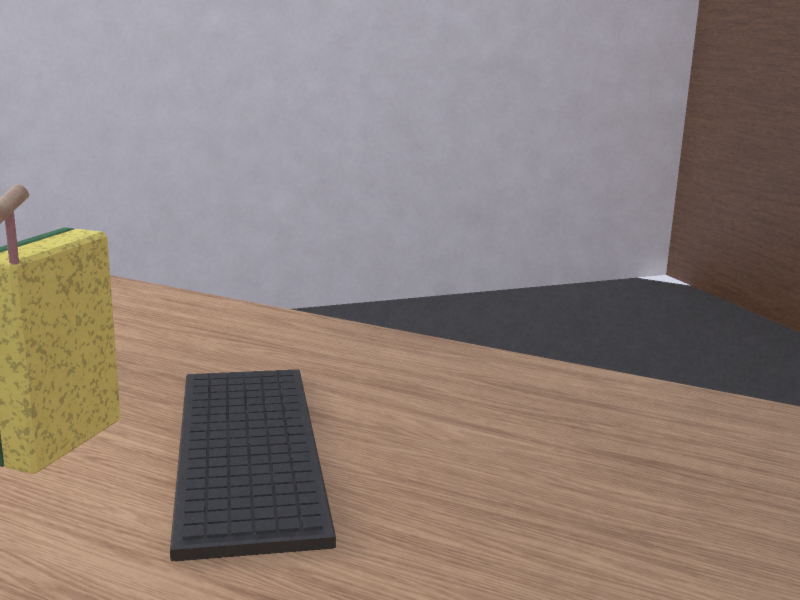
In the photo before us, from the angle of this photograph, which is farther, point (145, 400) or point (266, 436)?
point (145, 400)

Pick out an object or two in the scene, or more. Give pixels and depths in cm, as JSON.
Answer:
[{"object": "keyboard", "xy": [248, 469], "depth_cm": 82.7}]

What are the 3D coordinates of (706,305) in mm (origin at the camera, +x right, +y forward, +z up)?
(1470, 4345, -26)

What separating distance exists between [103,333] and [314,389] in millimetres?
618

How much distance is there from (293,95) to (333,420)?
306.6 cm

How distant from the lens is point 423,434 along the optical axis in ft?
3.076

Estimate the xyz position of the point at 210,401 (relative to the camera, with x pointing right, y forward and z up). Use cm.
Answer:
(-20.2, 96.7, -10.8)

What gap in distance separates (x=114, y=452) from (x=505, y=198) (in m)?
3.618

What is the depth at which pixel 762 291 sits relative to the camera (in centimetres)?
419.3

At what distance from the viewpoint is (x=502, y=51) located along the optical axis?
412.7 cm

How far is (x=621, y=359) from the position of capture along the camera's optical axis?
3.625 metres

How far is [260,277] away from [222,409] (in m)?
3.119

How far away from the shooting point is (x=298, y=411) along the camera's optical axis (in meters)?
0.942

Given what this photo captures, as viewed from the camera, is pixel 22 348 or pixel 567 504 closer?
pixel 22 348

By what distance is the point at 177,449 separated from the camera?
89.1 cm

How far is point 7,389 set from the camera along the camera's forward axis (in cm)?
38.9

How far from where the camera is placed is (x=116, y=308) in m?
1.298

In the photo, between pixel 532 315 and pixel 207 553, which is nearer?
pixel 207 553
